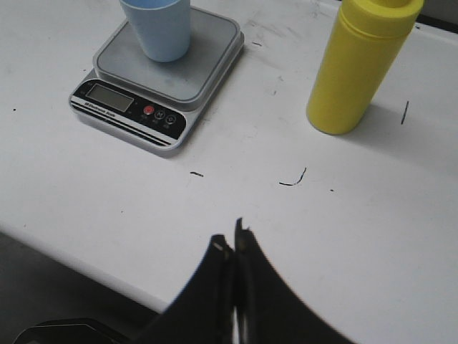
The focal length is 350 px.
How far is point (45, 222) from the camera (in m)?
0.361
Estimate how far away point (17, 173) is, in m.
0.387
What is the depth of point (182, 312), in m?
0.071
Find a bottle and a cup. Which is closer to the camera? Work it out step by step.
Bottle: pixel (371, 29), depth ≈ 27.5 cm
Cup: pixel (159, 23), depth ≈ 35.2 cm
Depths: 27.5 < 35.2
Answer: bottle
